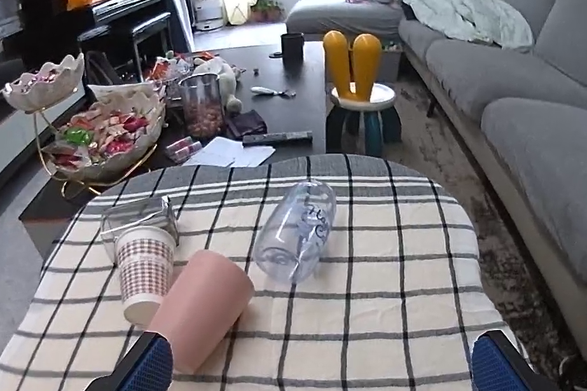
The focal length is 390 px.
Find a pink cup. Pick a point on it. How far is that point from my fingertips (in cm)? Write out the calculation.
Where the fingertips would meet: pixel (324, 335), depth ≈ 12.9 cm
Pink cup: pixel (208, 296), depth ≈ 34.1 cm
Forward = object depth − fingertip depth = 34.1 − 12.9 = 21.2 cm
Right of the fingertips ≈ -10.4 cm
Down from the fingertips ≈ 2.6 cm
Total distance = √(forward² + right² + down²) = √(21.2² + (-10.4)² + 2.6²) = 23.8 cm
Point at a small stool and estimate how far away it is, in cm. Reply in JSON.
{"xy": [378, 116], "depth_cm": 152.0}
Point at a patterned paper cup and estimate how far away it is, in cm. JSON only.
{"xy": [144, 253], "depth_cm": 38.4}
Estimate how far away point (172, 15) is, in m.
2.811
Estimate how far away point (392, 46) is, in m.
2.270
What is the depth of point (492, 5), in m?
1.800
